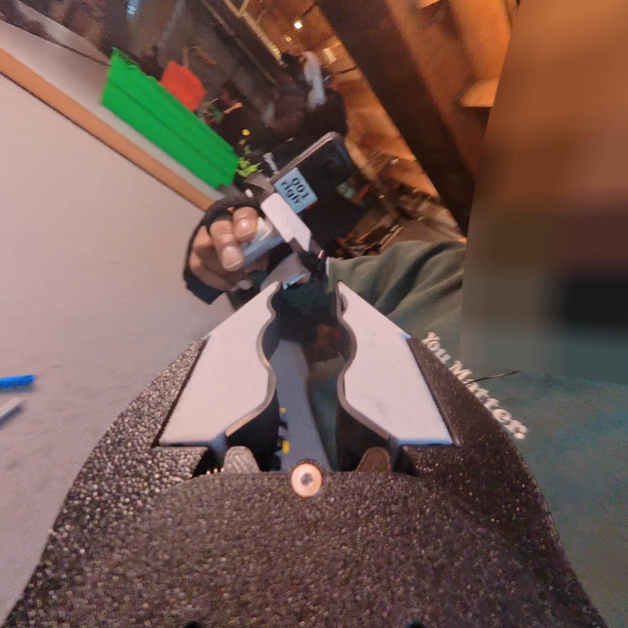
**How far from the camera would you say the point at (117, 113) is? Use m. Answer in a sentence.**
The point at (117, 113) sits about 0.560 metres away.

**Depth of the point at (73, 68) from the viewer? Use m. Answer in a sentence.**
It's 0.606 metres away.

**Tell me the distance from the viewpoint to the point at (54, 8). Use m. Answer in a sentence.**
Its depth is about 2.840 metres.

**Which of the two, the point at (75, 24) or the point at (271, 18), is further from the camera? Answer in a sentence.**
My answer is the point at (271, 18).

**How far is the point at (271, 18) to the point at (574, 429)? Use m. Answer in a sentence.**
I get 7.350 metres.

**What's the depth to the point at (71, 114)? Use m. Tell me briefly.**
About 0.458 metres from the camera.

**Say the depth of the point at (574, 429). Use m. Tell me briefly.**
0.207 metres from the camera.

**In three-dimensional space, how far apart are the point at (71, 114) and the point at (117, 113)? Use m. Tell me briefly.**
Just about 0.129 metres.

